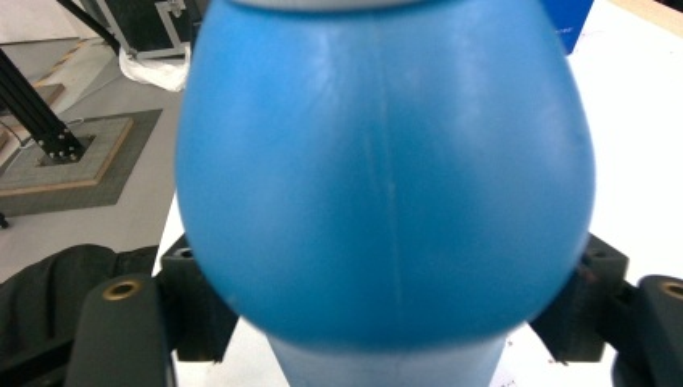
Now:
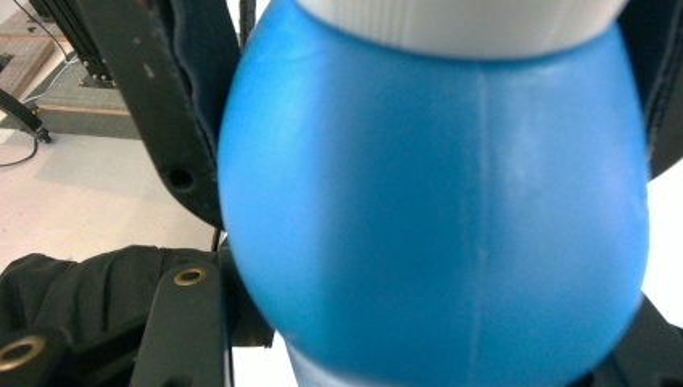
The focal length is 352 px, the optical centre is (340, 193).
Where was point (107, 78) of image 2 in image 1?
[65, 153]
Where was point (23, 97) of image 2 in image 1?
out of view
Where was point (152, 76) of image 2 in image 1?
moved
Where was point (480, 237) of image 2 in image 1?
moved
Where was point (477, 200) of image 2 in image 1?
moved
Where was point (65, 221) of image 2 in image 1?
hidden
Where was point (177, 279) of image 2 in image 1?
on the gripper
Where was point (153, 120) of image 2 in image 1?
moved
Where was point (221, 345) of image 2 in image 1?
on the gripper
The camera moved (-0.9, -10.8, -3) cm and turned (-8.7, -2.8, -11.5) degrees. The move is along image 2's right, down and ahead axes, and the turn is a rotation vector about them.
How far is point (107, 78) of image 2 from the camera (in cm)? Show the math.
Same point in image 1: (65, 153)
Lens distortion: small
Without the rotation = (65, 153) rotated by (8.7, 2.8, 11.5) degrees = (100, 47)
Parallax in y = 47 − 78 = -31 px
Pixels from centre = 47 − 193 = -146 px
Depth = (focal length × move down − pixels from centre × move ahead) ÷ parallax = (352 × (-10.8) − (-146) × (-3)) ÷ (-31) = (-3801.6 − 438) ÷ (-31) = -4239.6 ÷ (-31) = 136.8 cm
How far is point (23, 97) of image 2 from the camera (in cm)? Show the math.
Same point in image 1: out of view, so can't triangulate
Estimated depth ≈ 136.8 cm
